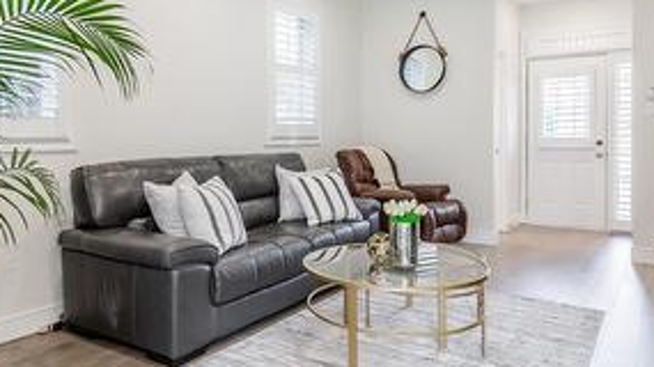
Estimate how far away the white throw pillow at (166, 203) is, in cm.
294.1
